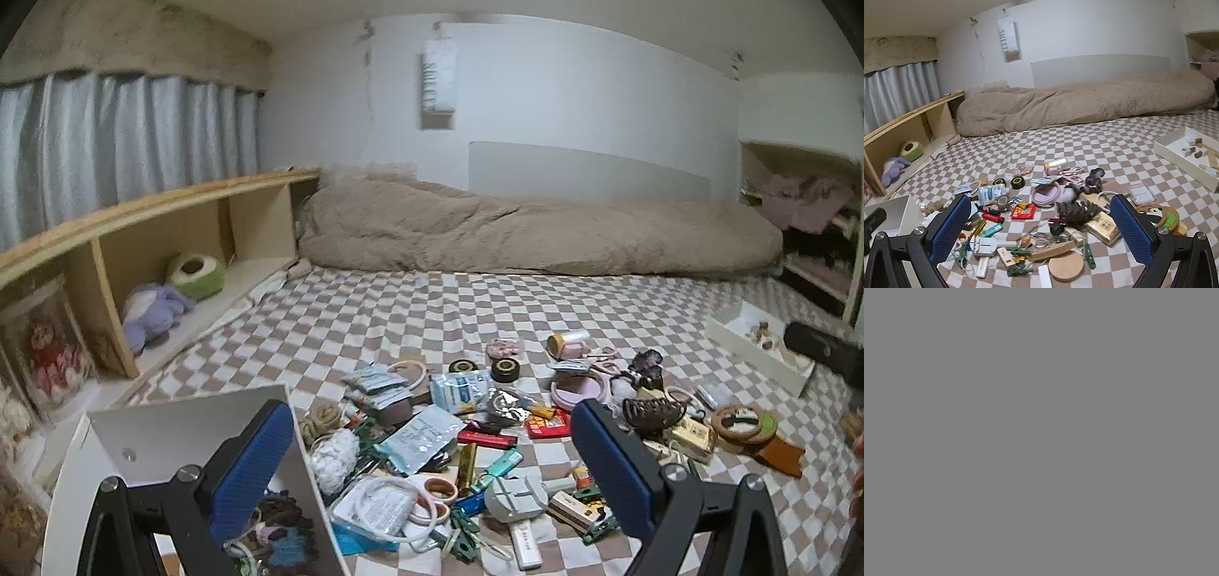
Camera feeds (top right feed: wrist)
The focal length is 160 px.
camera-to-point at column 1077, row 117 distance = 921 millimetres
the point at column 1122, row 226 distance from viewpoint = 85 millimetres
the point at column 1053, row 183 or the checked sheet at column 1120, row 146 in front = The point at column 1053, row 183
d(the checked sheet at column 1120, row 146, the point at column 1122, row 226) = 615 millimetres
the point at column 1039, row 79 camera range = 1175 millimetres
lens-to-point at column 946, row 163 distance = 746 millimetres
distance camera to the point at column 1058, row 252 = 266 millimetres
